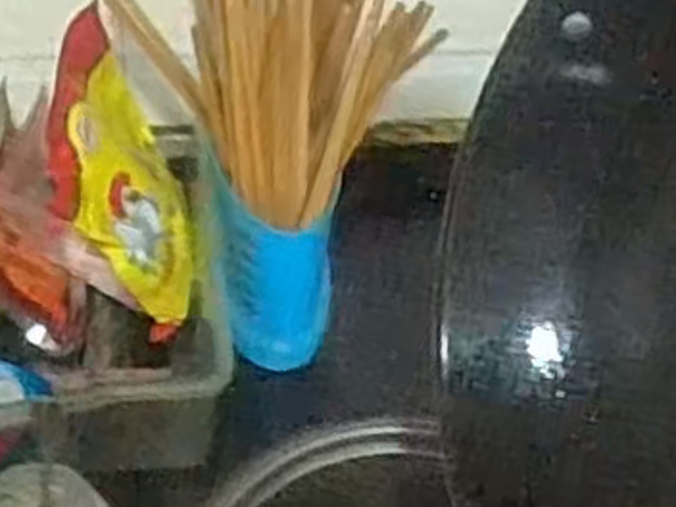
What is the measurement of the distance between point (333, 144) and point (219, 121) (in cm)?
7.8

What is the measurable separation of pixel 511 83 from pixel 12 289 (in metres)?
0.41

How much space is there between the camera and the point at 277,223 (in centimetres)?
79.5

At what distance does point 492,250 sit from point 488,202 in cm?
2.2

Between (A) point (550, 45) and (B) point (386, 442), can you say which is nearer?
(A) point (550, 45)

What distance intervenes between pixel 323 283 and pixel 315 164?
0.11m

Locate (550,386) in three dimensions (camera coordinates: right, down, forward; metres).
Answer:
(0.099, 0.062, 0.571)

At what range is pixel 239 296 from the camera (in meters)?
0.83

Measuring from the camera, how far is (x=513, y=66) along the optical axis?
545 millimetres

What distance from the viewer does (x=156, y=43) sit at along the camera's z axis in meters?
0.79

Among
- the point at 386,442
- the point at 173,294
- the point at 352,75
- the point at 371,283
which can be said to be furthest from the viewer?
the point at 371,283

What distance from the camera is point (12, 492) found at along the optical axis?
0.65 metres

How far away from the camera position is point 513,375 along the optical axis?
57.5 cm

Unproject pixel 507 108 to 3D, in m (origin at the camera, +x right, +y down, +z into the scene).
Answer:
(0.075, -0.064, 0.553)

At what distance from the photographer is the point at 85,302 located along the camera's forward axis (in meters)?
0.89

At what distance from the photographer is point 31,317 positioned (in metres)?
0.83

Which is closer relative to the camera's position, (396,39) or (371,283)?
(396,39)

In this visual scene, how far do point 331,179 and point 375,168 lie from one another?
0.723 feet

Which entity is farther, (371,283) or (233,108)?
(371,283)

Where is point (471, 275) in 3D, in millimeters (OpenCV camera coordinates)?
(62, 10, 572)

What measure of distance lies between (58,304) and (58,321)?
0.01 meters

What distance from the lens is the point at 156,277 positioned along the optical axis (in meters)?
0.81

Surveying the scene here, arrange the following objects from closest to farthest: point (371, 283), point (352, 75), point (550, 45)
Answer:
point (550, 45) → point (352, 75) → point (371, 283)
